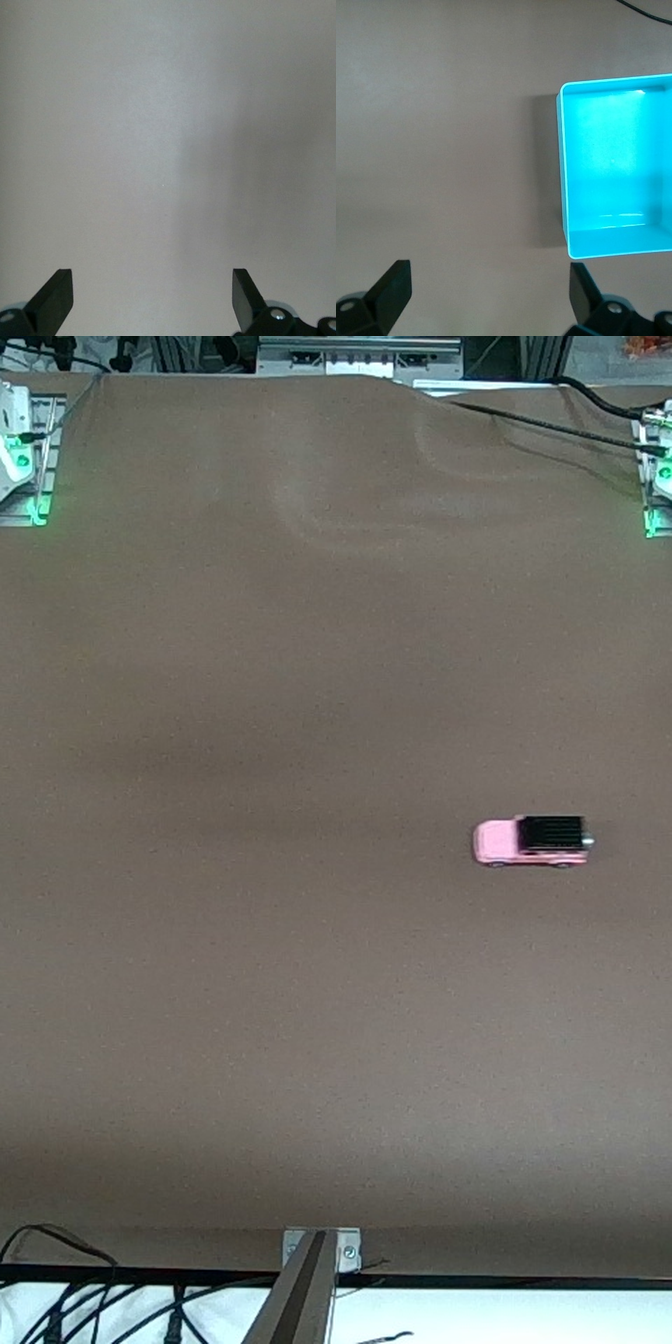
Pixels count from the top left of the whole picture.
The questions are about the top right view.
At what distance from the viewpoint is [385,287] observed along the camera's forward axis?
4.79 inches

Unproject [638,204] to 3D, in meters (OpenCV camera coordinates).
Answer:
(0.294, 0.080, 0.580)

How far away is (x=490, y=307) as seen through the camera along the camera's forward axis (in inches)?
25.09

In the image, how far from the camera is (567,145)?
1.845ft

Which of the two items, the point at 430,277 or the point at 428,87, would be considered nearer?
the point at 428,87

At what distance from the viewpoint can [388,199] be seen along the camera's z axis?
0.593 m

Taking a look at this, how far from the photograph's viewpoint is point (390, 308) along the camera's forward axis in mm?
125

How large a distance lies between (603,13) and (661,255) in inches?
20.97

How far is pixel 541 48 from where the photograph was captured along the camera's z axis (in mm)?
530

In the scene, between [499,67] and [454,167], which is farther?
[454,167]

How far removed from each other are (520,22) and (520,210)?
0.383 m

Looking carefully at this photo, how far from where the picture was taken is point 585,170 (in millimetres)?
569

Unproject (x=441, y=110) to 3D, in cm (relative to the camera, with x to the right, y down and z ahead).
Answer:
(-12.8, -11.6, 55.6)

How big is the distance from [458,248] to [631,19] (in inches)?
23.32

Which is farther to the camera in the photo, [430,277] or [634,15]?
[430,277]

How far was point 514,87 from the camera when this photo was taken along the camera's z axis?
0.545 meters

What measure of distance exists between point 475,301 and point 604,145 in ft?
1.509
